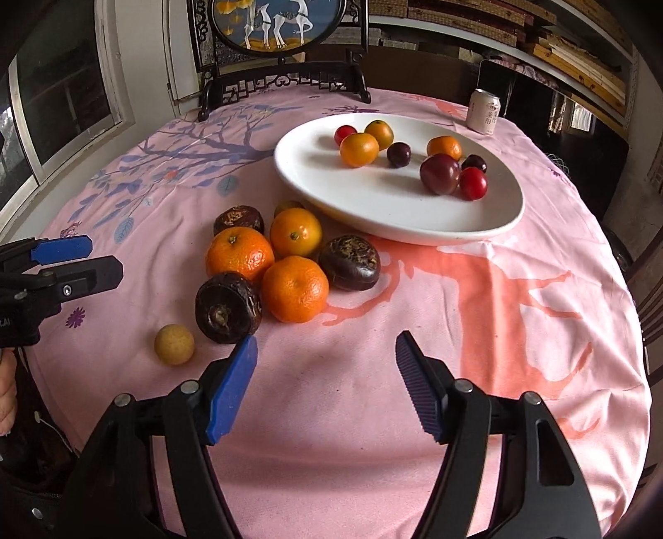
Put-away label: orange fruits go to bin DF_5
Estimate the distance between the camera and the small yellow fruit at pixel (x=174, y=345). Reply in plain English.
Looks like 11.6 centimetres.
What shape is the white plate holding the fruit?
Oval
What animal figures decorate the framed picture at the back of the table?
White deer-like or horse-like animals
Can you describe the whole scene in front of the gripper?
A table covered with a pink cloth holds a white plate of small red, orange and dark fruits. In front of the plate is a cluster of orange and dark wrinkled fruits, with a small tan ball-shaped one off to the side. A can and a decorative framed picture on a stand sit farther back, with shelves behind the table and a window to the left.
am i right that the dark plum at pixel (x=440, y=174) is further from camera than the black stand at pixel (x=286, y=74)
True or false?
false
depth from camera for the spot at pixel (x=364, y=263)
Reply in plain English.
15.0 centimetres from the camera.
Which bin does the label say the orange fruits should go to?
The orange fruits should go to bin DF_5.
Please compare the spot at pixel (x=343, y=448) and the drink can at pixel (x=484, y=111) and say which is nearer to the camera. Reply in plain English.
The spot at pixel (x=343, y=448) is closer to the camera.
